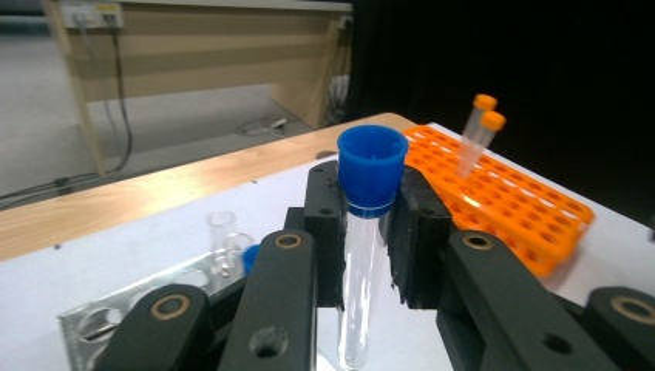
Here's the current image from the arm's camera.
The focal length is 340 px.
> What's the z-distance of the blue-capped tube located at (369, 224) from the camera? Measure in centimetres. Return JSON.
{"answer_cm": 9.7}
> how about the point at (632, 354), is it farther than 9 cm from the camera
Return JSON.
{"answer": false}
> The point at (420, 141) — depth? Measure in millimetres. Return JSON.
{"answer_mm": 462}
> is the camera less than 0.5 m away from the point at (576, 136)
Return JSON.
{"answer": false}
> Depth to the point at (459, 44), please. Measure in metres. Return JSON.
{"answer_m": 1.167}
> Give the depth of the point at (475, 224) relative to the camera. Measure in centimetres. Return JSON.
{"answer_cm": 37.2}
